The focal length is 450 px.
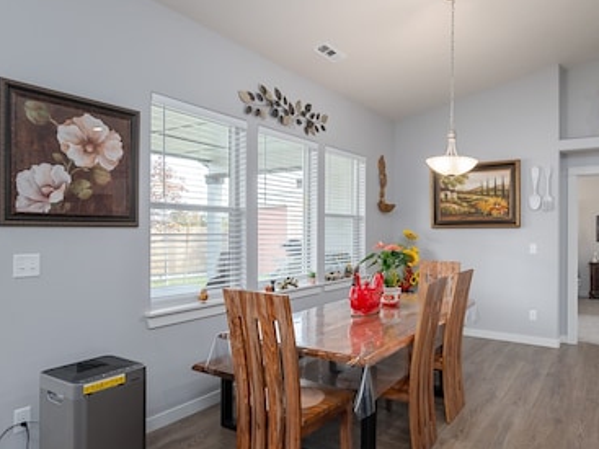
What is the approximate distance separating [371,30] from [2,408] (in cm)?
356

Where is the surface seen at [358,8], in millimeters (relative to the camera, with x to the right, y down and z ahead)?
(465, -1643, 3433)

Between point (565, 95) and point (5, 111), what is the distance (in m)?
5.31

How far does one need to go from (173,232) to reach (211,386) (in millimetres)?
1202

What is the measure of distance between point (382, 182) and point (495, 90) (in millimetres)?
1759

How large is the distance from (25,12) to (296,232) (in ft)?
8.72

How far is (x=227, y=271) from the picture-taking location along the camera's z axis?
148 inches

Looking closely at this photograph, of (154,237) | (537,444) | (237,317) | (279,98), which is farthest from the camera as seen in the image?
(279,98)

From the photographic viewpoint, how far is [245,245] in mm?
3845

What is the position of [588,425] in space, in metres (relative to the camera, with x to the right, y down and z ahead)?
(2.00, 1.39, 2.89)

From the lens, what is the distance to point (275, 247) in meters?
4.21

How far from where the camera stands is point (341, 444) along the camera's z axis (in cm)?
249

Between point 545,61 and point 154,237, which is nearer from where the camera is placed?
point 154,237

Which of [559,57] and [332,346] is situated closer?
[332,346]

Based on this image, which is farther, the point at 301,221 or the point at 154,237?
the point at 301,221

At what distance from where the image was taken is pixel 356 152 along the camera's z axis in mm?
5316

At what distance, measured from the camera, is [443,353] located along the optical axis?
3.06 metres

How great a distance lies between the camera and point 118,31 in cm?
298

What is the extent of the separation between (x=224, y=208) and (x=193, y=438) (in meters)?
1.67

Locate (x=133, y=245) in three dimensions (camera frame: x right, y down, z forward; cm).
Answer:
(-104, 14, 304)

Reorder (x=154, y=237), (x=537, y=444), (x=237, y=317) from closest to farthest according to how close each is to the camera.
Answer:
(x=237, y=317), (x=537, y=444), (x=154, y=237)

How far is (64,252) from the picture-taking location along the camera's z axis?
8.87 feet

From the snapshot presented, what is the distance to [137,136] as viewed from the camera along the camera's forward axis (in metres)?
3.02
